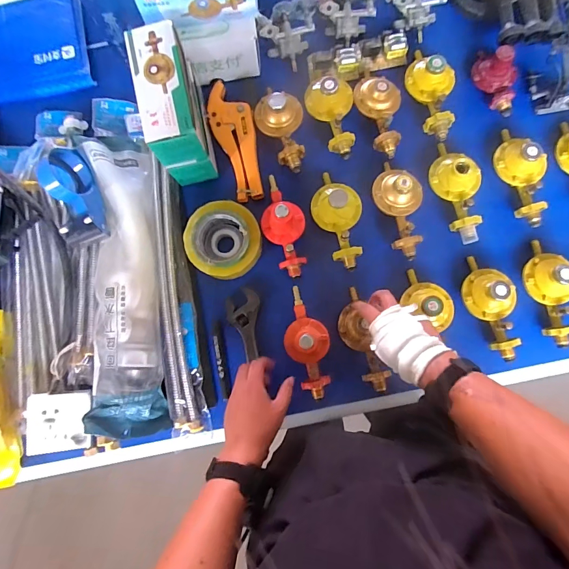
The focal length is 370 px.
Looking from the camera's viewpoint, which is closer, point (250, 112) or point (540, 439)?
point (540, 439)

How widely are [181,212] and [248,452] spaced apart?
0.427 m

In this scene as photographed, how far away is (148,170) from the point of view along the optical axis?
66.4 cm

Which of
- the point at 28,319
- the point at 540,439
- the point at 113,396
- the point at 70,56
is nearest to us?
the point at 540,439

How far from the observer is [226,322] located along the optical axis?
2.109ft

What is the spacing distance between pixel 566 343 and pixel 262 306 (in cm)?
49.2

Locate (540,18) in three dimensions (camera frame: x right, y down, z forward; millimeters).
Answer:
(438, -456, 638)

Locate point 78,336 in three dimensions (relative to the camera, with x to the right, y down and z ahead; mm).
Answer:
(-335, 84, 606)

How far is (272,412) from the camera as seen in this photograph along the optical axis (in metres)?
0.499

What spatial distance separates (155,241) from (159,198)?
0.079m

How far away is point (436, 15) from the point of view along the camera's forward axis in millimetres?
686

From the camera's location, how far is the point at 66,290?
623 millimetres

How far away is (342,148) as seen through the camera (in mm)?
646

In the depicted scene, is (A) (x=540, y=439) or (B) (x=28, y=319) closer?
(A) (x=540, y=439)

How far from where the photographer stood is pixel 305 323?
0.596 metres

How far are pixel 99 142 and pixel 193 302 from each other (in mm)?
311

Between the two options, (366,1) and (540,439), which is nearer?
(540,439)

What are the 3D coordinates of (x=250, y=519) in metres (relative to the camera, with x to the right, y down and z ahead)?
(-0.042, 0.293, 0.464)

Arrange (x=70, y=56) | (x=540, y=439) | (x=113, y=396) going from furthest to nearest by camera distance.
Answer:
(x=70, y=56), (x=113, y=396), (x=540, y=439)

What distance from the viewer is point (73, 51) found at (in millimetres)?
695

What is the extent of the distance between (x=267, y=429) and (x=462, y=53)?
72.6 cm

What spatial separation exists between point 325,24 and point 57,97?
514 millimetres

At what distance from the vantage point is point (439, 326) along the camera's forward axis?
590 mm
